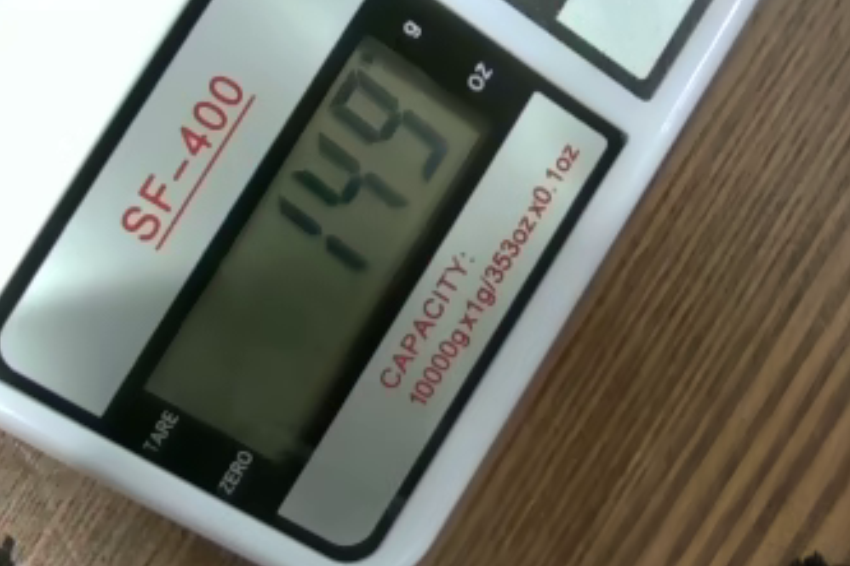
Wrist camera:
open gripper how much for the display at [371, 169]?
A gripper closing on the display at [371, 169] needs an opening of about 0.8 in.

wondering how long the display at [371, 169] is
The longest side of the display at [371, 169] is approximately 2.0 in.

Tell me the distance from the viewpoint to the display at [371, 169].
The estimated depth of the display at [371, 169] from the camera is 4.1 in.

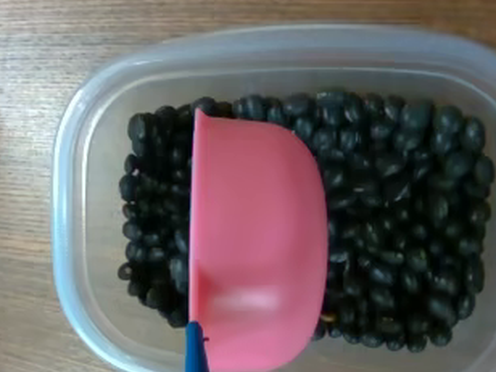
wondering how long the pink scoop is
The longest side of the pink scoop is approximately 2.6 in.

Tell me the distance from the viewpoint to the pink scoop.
The estimated depth of the pink scoop from the camera is 5.0 in.

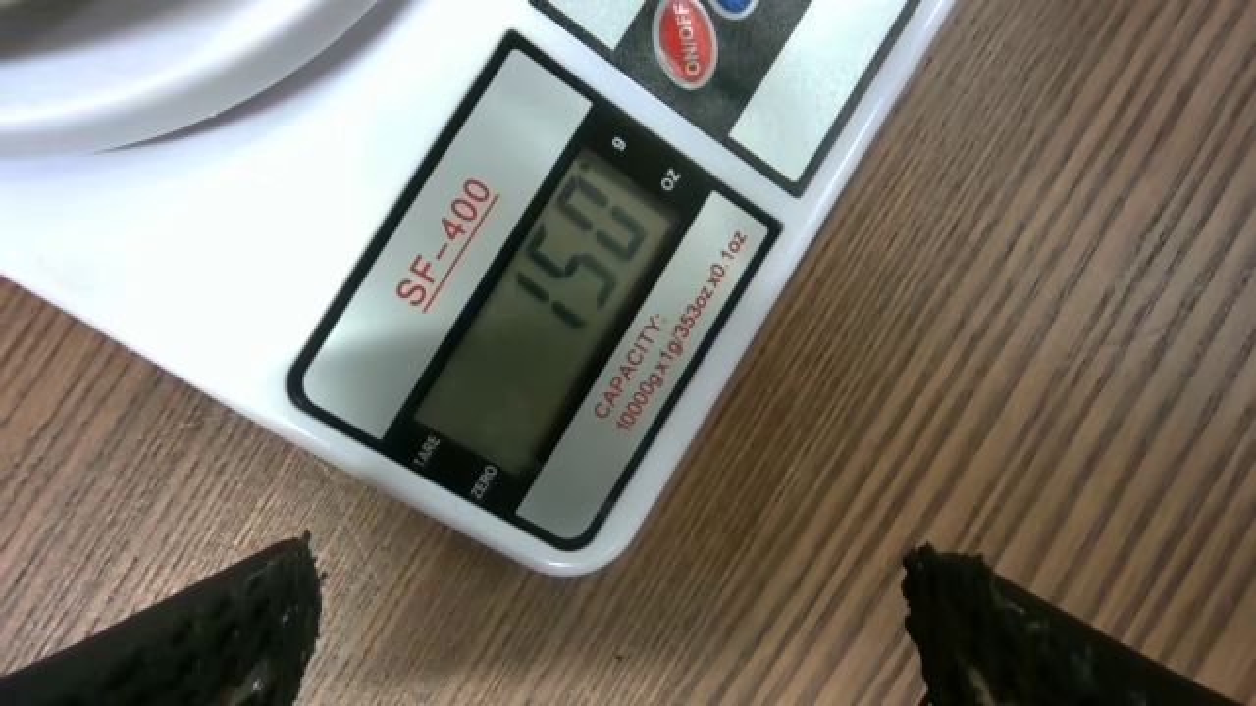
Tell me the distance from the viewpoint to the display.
The estimated depth of the display from the camera is 4.1 in.

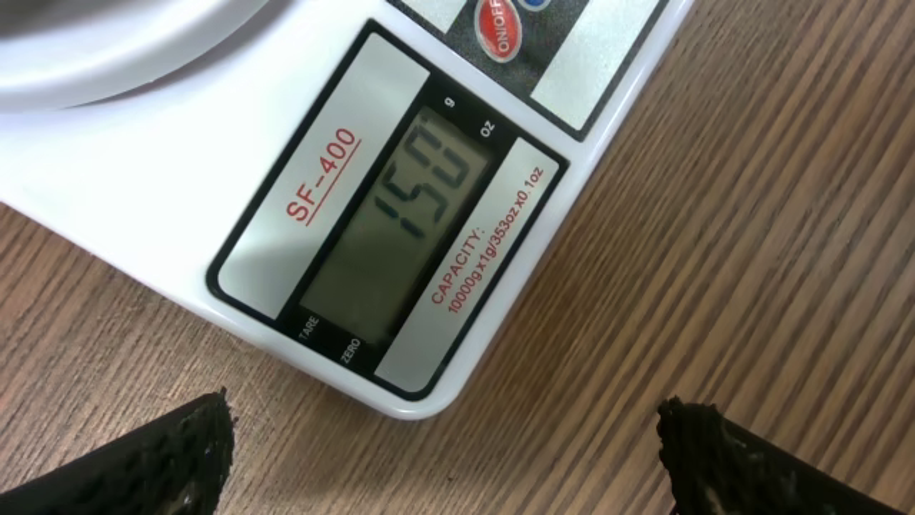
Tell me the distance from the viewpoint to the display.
The estimated depth of the display from the camera is 4.1 in.

